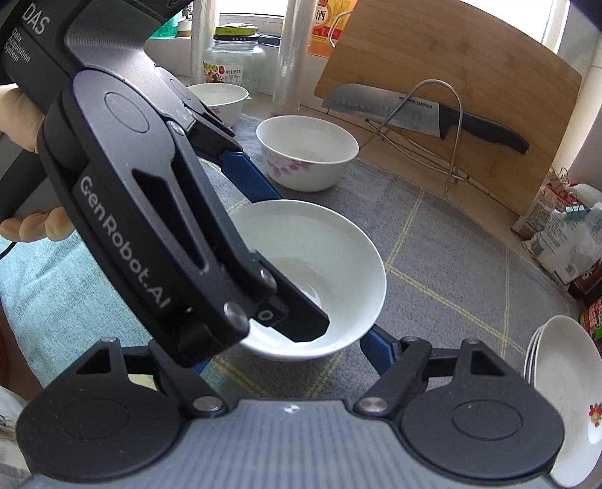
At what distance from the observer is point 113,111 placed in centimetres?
5.4

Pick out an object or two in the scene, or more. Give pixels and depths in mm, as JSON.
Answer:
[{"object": "plain white bowl", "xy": [320, 278], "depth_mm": 178}]

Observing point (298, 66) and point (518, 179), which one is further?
point (298, 66)

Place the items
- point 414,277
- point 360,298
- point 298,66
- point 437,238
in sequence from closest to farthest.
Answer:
point 360,298 → point 414,277 → point 437,238 → point 298,66

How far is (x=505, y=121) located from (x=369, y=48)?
216 mm

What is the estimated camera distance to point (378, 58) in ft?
1.019

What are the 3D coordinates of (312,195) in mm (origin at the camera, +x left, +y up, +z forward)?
(-23, 67, 296)

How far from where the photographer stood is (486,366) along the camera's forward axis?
68 millimetres

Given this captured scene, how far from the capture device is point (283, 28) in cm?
32.7

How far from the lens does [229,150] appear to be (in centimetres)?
16.1

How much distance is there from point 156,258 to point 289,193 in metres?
0.254

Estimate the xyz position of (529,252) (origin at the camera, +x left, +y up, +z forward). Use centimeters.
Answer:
(-36.4, 0.6, 31.1)

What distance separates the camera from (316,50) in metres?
0.399

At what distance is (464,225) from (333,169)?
200 mm

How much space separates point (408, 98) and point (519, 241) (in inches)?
10.70

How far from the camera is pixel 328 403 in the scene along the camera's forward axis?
57 mm

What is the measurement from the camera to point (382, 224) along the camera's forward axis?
0.286 metres

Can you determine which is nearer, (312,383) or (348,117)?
(312,383)
